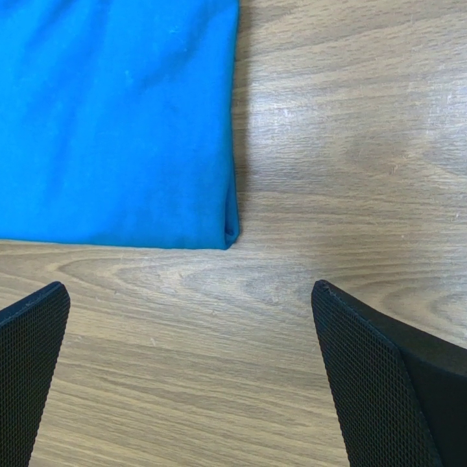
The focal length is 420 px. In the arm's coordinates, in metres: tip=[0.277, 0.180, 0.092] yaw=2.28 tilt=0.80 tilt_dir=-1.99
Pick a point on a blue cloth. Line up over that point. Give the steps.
Blue cloth: pixel (74, 88)
Going straight down, the gripper lands at: (257, 251)
Gap right in the picture ≈ -0.102 m
Gap up in the picture ≈ 0.089 m
Picture right, in the arm's axes = (cos(yaw), sin(yaw)) = (cos(2.28), sin(2.28)) = (-0.651, 0.759)
Picture up, in the arm's axes = (-sin(yaw), cos(yaw)) = (-0.759, -0.651)
Move = gap right · picture right + gap up · picture up = -0.102 · (-0.651, 0.759) + 0.089 · (-0.759, -0.651) = (-0.001, -0.135) m
Goal = tip + move = (0.277, 0.180) + (-0.001, -0.135) = (0.276, 0.045) m
Distance to move = √((-0.001)² + (-0.135)²) = 0.135 m
Lined up to begin with (within 0.02 m)? 0.135 ≥ 0.02, so no
